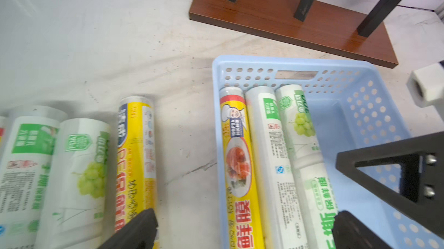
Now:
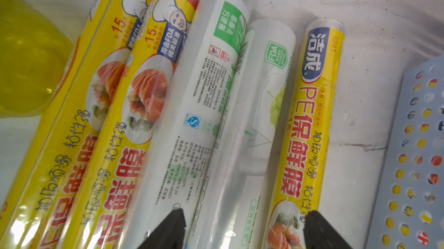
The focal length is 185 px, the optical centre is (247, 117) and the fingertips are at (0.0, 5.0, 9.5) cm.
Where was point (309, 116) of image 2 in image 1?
[123, 172]
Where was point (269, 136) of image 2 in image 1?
[84, 205]
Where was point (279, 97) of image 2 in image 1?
[91, 170]
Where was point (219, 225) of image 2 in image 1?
out of view
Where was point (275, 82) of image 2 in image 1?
[80, 162]
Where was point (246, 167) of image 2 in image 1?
[60, 243]
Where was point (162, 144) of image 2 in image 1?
out of view
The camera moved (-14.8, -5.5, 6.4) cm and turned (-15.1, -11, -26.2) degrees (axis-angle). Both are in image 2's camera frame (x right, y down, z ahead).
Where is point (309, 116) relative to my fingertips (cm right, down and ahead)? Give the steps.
In image 1: (123, 172)
Lens distortion: small
Corrected for the turn = (123, 172) rotated by (15.1, 11, 26.2) degrees = (169, 74)
Disparity in x = 169 - 309 = -140 px
Pixels from centre = 169 - 247 = -78 px
Depth = (focal length * move right - pixels from centre * move ahead) / disparity = (185 * (-14.8) - (-78) * 6.4) / (-140) = (-2738 - (-499.2)) / (-140) = -2238.8 / (-140) = 16.0 cm
Right of the camera = (x - centre x) * depth / focal length = (309 - 247) * 16.0 / 185 = 5.4 cm
Down from the camera = (y - centre y) * depth / focal length = (116 - 117) * 16.0 / 185 = -0.1 cm
From the fingertips = (right, down, depth) - fingertips = (5.4, -0.1, 16.0) - (0.0, 5.0, 9.5) = (5.4, -5.1, 6.5) cm
Is that point where the fingertips would close? no
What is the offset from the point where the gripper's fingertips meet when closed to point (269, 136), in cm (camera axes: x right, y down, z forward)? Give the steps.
In image 1: (84, 205)
Lens distortion: small
Corrected for the turn = (84, 205) rotated by (15.1, 11, 26.2) degrees = (134, 86)
Disparity in x = 134 - 269 = -135 px
Pixels from centre = 134 - 247 = -113 px
Depth = (focal length * move right - pixels from centre * move ahead) / disparity = (185 * (-14.8) - (-113) * 6.4) / (-135) = (-2738 - (-723.2)) / (-135) = -2014.8 / (-135) = 14.9 cm
Right of the camera = (x - centre x) * depth / focal length = (269 - 247) * 14.9 / 185 = 1.8 cm
Down from the camera = (y - centre y) * depth / focal length = (136 - 117) * 14.9 / 185 = 1.5 cm
From the fingertips = (right, down, depth) - fingertips = (1.8, 1.5, 14.9) - (0.0, 5.0, 9.5) = (1.8, -3.5, 5.4) cm
Is that point where the fingertips would close? no
